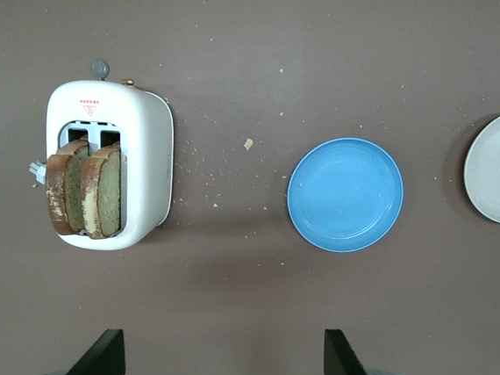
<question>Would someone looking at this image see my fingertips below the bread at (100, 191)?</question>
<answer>Yes.</answer>
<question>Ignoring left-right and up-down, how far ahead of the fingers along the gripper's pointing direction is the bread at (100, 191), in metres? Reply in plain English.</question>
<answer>0.222 meters ahead.</answer>
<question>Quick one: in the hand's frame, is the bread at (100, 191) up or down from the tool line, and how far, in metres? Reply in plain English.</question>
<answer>Offset is 0.062 meters up.</answer>
